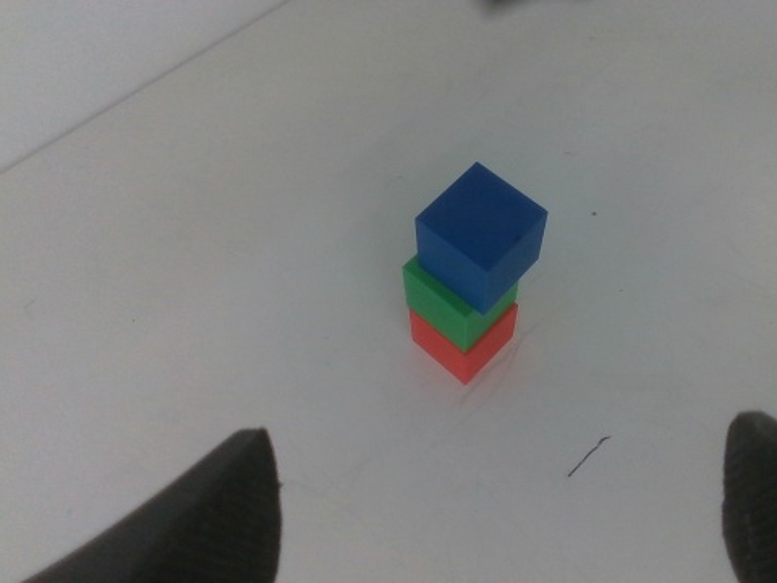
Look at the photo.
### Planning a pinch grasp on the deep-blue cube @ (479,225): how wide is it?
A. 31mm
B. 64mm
B

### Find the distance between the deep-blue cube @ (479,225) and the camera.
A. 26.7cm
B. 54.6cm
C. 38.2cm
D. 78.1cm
C

